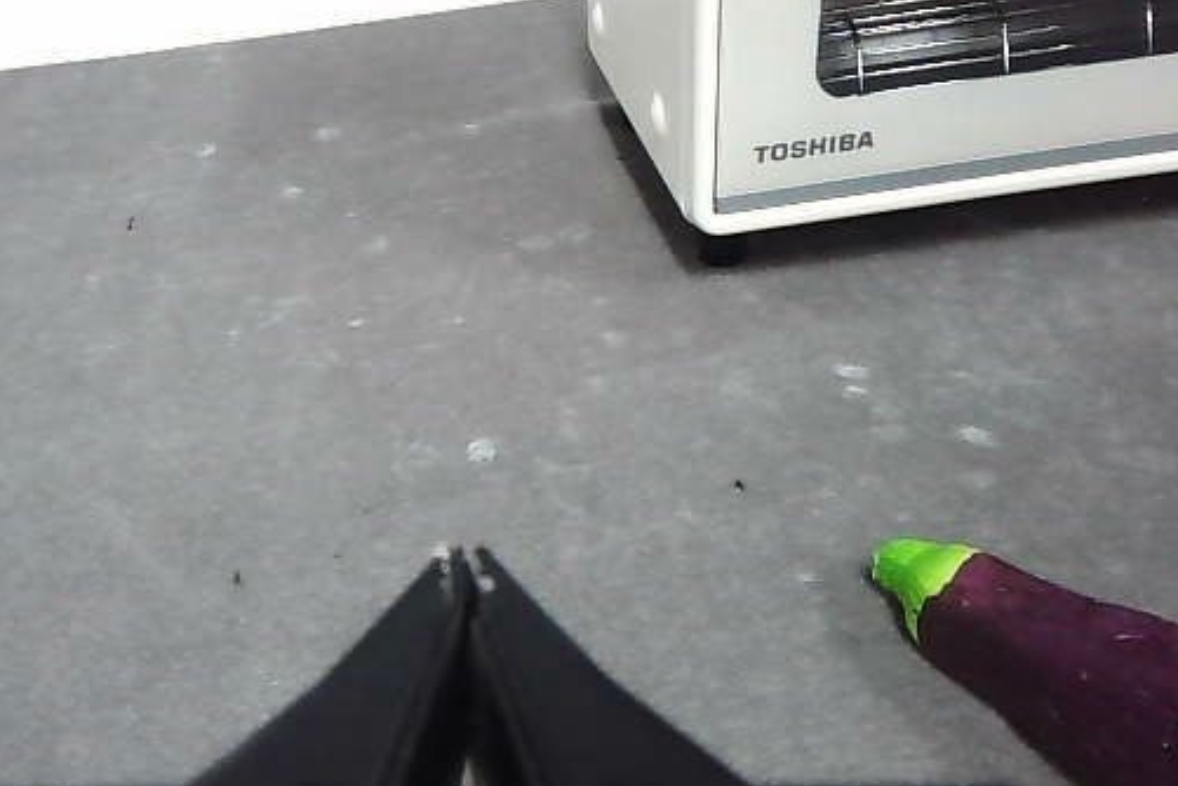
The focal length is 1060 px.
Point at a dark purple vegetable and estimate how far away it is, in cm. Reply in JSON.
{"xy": [1082, 676], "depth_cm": 21.6}
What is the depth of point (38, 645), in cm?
29.1
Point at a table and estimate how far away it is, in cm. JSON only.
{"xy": [168, 389], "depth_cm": 38.7}
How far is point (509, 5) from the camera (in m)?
0.728
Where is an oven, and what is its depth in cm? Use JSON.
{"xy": [800, 12], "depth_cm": 34.2}
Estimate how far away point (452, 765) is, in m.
0.109
